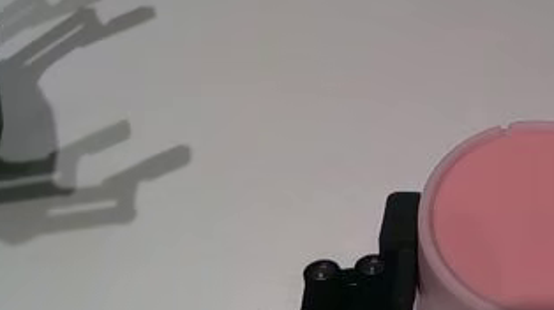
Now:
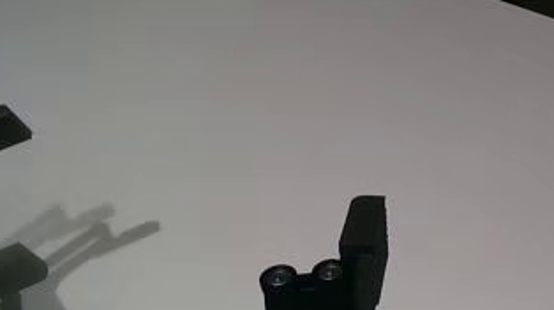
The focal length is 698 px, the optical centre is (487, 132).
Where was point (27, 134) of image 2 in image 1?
out of view
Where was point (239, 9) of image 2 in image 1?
out of view
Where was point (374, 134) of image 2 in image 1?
out of view
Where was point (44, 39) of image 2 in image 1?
out of view
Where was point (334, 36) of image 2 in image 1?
out of view
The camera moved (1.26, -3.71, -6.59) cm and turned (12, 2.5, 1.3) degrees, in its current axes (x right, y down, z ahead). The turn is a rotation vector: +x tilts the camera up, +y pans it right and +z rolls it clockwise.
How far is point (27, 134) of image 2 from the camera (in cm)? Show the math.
Match in image 1: out of view, so can't triangulate
Depth by eye ~ 31.0 cm
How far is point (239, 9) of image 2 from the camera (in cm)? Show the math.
Match in image 1: out of view, so can't triangulate
Depth by eye ~ 49.5 cm
